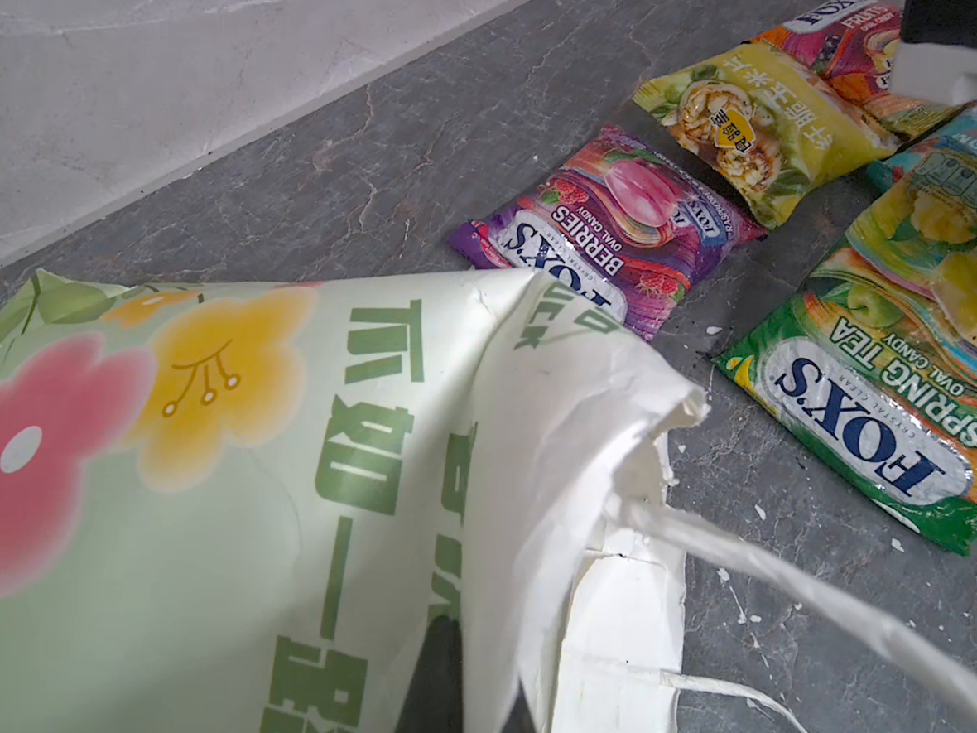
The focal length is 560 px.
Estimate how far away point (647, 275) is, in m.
0.33
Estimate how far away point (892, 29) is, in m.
0.42
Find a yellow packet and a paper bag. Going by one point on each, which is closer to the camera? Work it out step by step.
Yellow packet: pixel (766, 132), depth ≈ 36.0 cm
Paper bag: pixel (103, 509), depth ≈ 12.3 cm
Comparison: 12.3 < 36.0
Closer: paper bag
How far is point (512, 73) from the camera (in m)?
0.47
